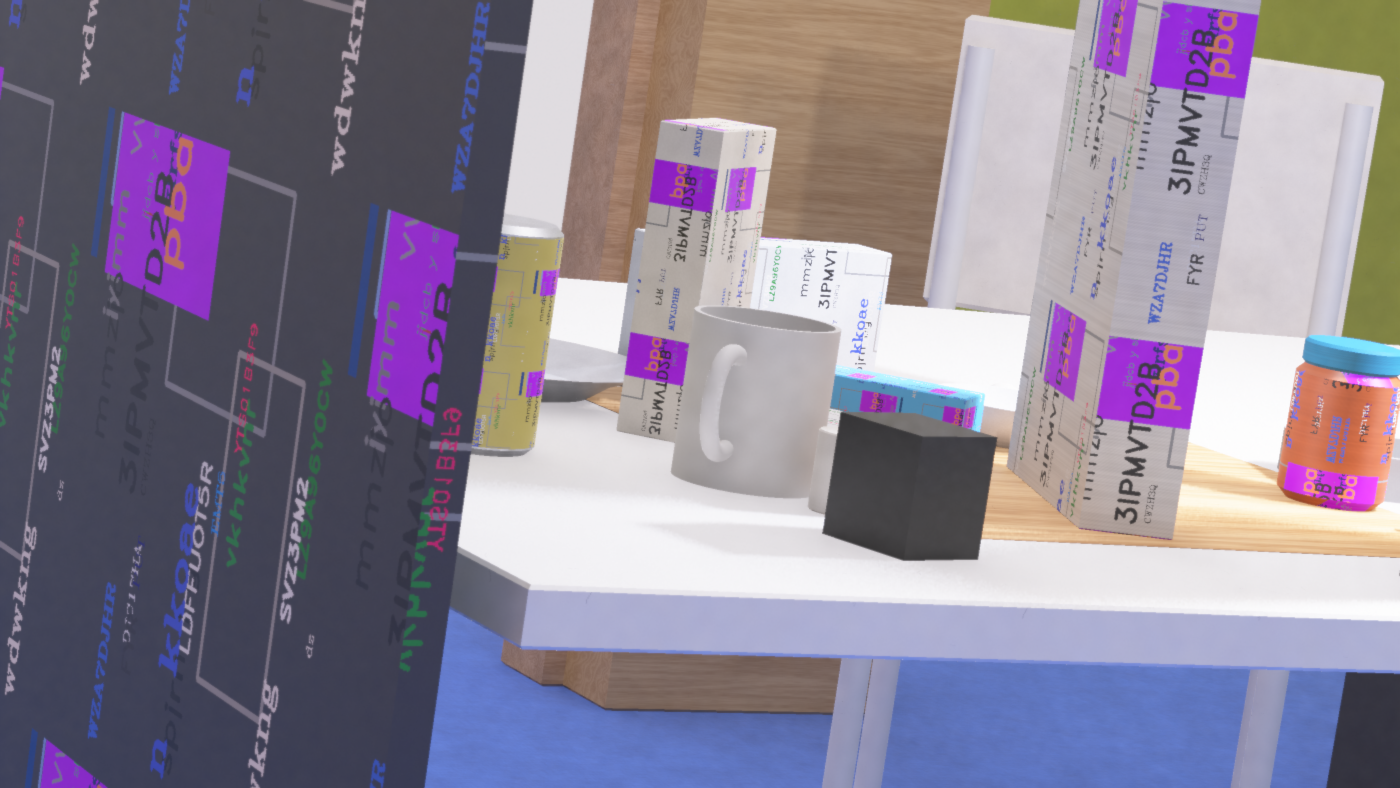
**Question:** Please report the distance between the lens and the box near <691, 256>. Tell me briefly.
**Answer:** 2.19 m.

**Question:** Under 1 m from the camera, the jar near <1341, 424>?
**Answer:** Nope

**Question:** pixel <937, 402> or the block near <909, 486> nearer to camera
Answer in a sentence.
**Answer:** The block near <909, 486> is closer to the camera.

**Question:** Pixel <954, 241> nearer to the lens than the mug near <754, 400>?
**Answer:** Nope

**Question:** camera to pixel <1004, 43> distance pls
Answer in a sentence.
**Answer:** The depth is 3.95 m.

